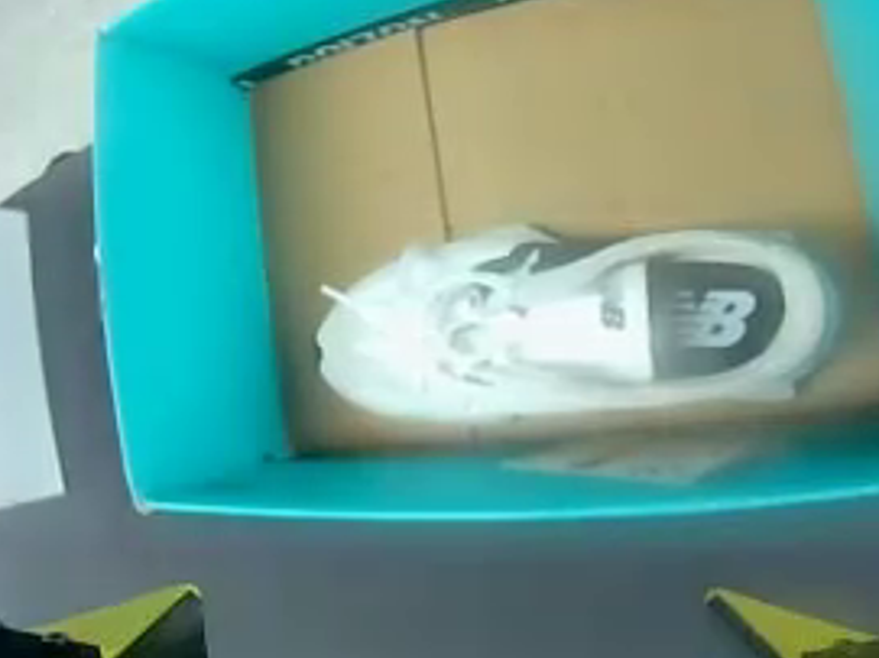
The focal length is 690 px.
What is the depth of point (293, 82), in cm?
45.6
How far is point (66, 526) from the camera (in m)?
0.601
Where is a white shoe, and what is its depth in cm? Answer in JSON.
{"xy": [517, 322], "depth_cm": 32.4}
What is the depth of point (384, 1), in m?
0.379
